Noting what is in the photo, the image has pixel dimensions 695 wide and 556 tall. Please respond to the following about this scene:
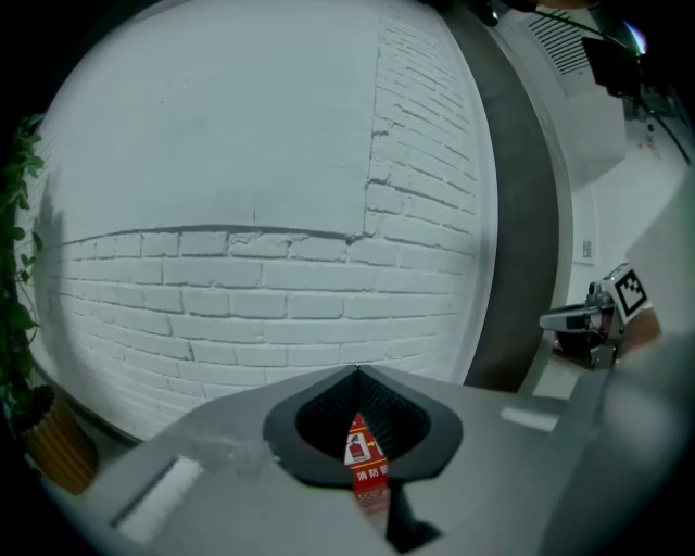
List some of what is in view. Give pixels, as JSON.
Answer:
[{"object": "red box", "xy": [364, 460]}]

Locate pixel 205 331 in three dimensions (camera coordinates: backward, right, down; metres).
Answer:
(-0.283, -0.316, 0.115)

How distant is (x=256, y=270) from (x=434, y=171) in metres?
0.492

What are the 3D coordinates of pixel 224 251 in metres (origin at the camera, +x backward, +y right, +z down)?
(-0.272, -0.245, -0.055)

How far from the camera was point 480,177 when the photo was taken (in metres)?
0.397

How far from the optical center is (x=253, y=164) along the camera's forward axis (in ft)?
0.833

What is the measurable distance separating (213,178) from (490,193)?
2.453 ft

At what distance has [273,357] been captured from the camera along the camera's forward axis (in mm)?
331

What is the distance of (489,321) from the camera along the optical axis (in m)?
0.432

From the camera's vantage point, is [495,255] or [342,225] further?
[495,255]

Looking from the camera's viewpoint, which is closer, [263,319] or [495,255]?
[263,319]

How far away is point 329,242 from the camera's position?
323mm

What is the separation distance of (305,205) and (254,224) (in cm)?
10.4

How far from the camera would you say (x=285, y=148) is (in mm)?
263

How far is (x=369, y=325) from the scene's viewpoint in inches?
14.89

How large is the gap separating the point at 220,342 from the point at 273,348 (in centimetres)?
12.1

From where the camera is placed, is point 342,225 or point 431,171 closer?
point 342,225

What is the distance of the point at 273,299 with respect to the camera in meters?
0.312
